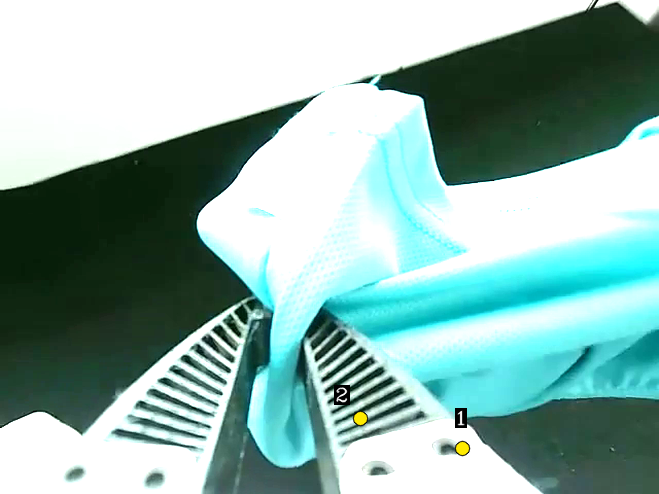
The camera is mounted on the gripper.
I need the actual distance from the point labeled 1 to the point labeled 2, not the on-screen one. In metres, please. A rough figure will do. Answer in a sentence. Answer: The estimated distance from the point labeled 2 to the point labeled 1 is 0.02 m.
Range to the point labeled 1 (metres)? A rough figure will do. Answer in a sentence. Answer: By my estimate, the point labeled 1 is 0.08 m from the camera.
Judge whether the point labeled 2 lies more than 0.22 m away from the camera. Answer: No.
